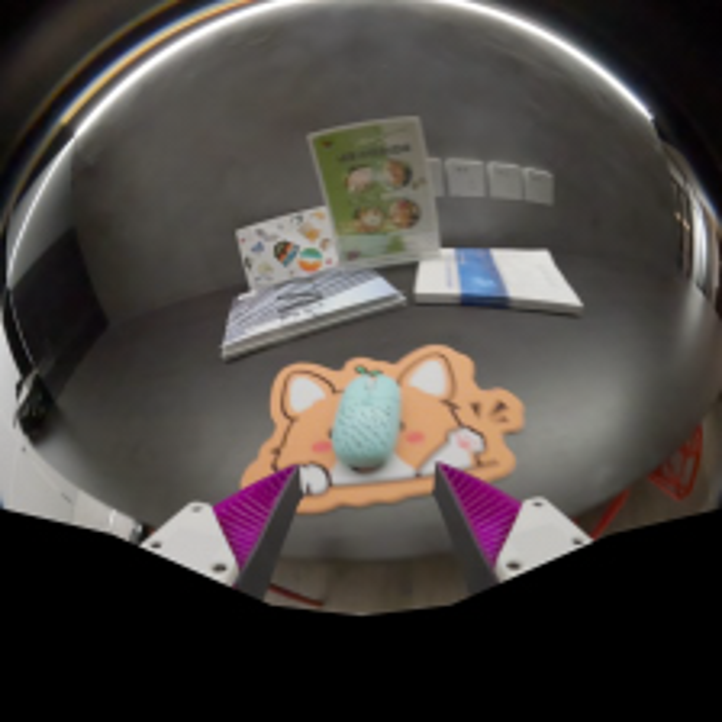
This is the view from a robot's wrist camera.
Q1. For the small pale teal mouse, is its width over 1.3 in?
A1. yes

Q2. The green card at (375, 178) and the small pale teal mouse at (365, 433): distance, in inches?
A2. Estimated: 18.4 in.

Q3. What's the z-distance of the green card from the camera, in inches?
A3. About 18.0 in from the camera.

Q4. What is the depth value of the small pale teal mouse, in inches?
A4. Depth: 8.9 in.

